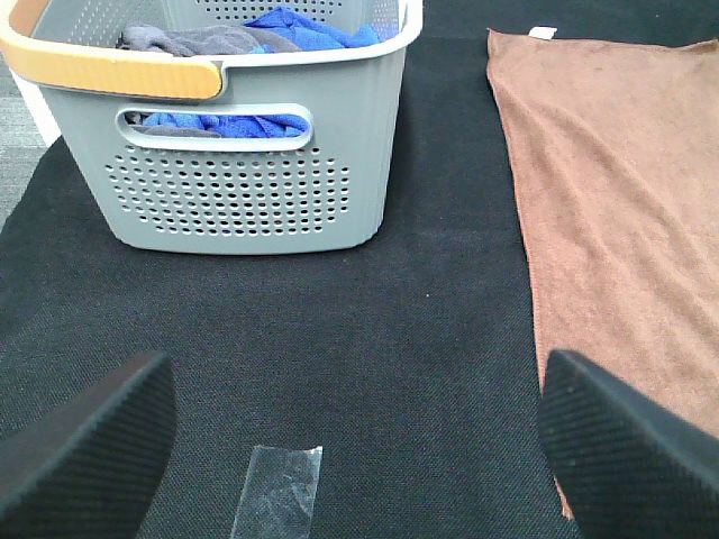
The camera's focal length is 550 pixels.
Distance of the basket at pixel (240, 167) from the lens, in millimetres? 378 mm
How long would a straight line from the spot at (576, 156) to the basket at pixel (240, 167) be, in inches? 13.0 in
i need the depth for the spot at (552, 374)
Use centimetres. 11.5 cm
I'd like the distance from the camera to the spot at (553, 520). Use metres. 0.319 m
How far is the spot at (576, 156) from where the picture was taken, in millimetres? 533 mm
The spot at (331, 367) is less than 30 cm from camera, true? nope
